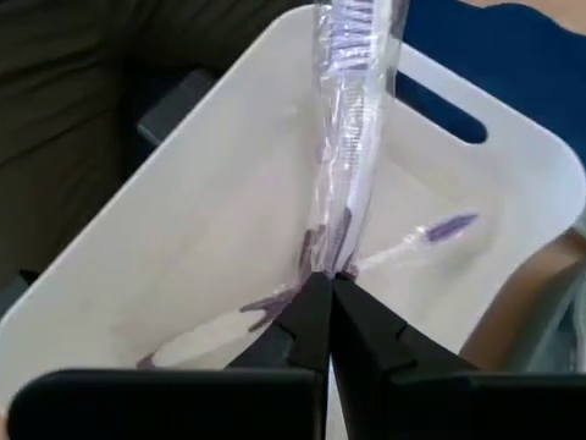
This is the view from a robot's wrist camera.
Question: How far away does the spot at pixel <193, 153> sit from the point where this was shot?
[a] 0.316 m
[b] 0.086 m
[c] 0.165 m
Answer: c

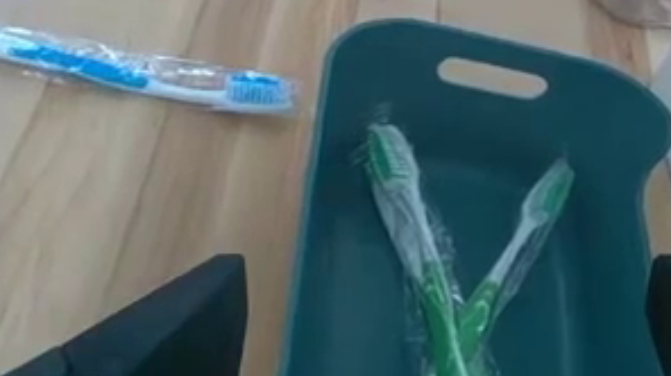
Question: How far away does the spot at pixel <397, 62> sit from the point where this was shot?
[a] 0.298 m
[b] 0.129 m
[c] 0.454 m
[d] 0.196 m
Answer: a

